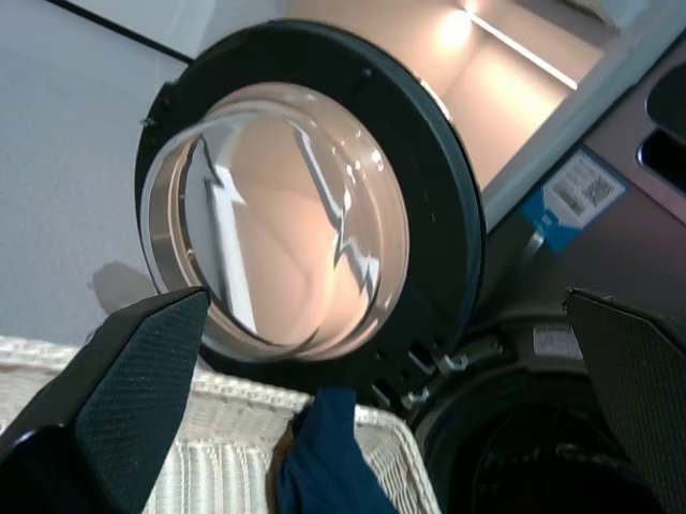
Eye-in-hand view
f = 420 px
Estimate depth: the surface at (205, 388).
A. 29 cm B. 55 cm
A.
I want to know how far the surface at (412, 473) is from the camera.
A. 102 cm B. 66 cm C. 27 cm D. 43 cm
D.
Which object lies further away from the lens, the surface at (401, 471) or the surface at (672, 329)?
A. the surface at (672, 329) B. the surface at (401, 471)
B.
